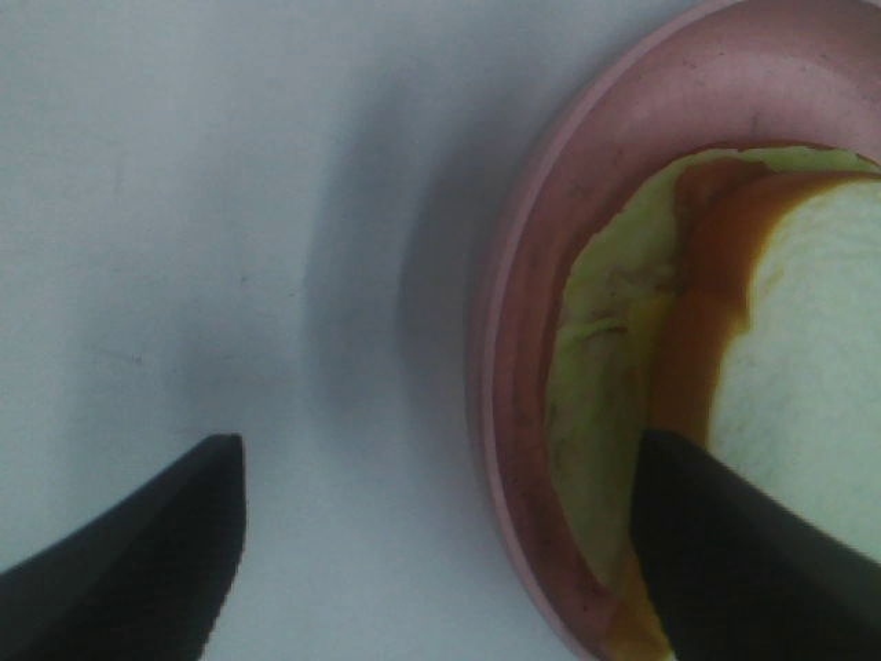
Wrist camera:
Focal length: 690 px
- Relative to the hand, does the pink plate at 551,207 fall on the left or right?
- right
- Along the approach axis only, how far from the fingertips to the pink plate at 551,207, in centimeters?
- 7.9 centimeters
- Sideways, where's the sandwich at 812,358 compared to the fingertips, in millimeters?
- 94 millimeters to the right
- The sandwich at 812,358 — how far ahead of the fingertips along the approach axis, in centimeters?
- 5.4 centimeters
